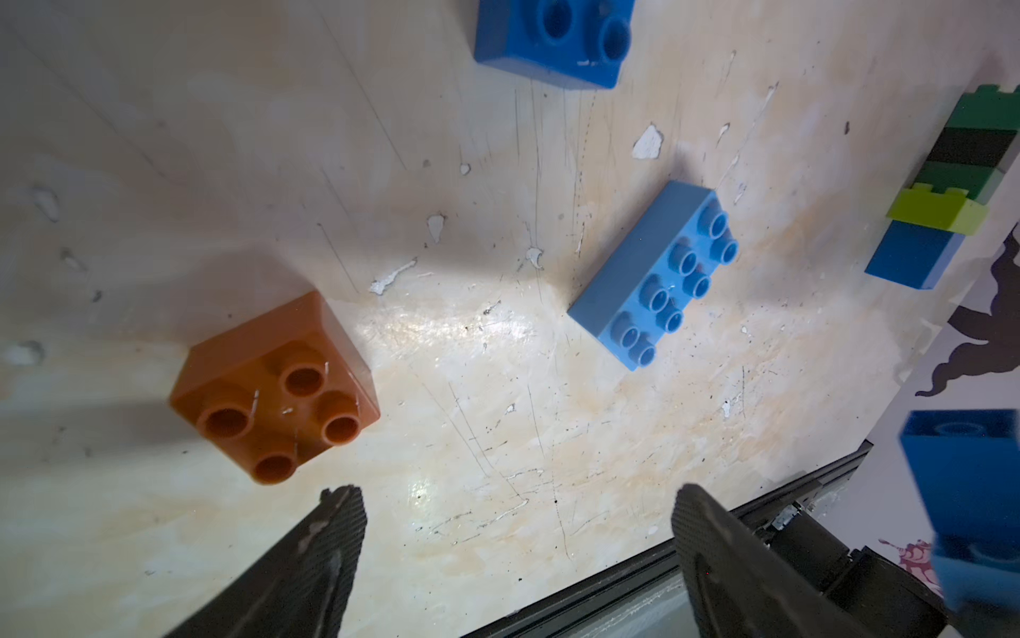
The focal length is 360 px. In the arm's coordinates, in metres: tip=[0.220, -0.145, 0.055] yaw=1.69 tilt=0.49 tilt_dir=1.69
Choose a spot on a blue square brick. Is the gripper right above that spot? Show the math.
Blue square brick: at (667, 258)
Spot straight below the gripper: (454, 400)
Gap right in the image ≈ 0.076 m
Gap up in the image ≈ 0.044 m
Image right, in the arm's axes = (cos(yaw), sin(yaw)) = (cos(1.69), sin(1.69)) = (-0.119, 0.993)
Image up, in the arm's axes = (-sin(yaw), cos(yaw)) = (-0.993, -0.119)
Move = gap right × image right + gap up × image up = 0.076 × (-0.119, 0.993) + 0.044 × (-0.993, -0.119) = (-0.053, 0.070) m
New position = tip + move = (0.220, -0.145) + (-0.053, 0.070) = (0.167, -0.075) m
Length of the move = √((-0.053)² + 0.070²) = 0.088 m
Lined up (within 0.02 m)? 0.088 ≥ 0.02, so no
